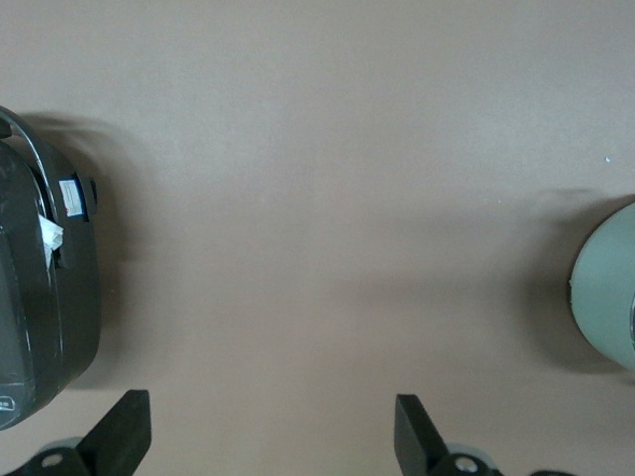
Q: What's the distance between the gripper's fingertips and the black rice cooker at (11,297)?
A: 399 mm
